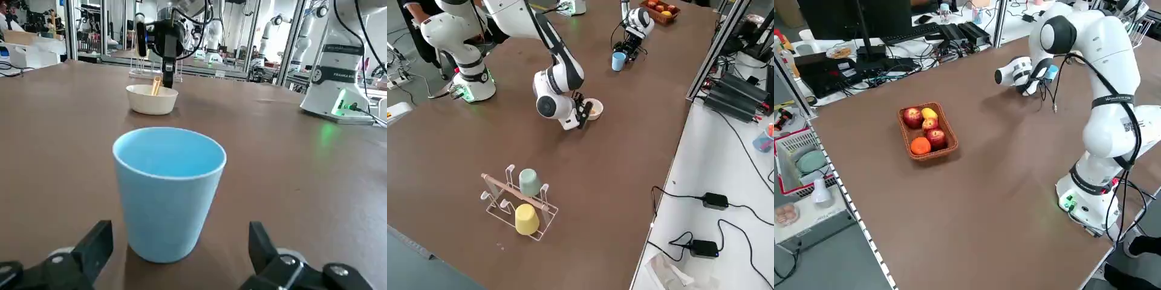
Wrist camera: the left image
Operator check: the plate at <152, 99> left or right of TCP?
left
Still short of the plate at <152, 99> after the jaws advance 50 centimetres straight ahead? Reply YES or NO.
NO.
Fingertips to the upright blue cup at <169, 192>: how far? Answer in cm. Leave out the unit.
3.6
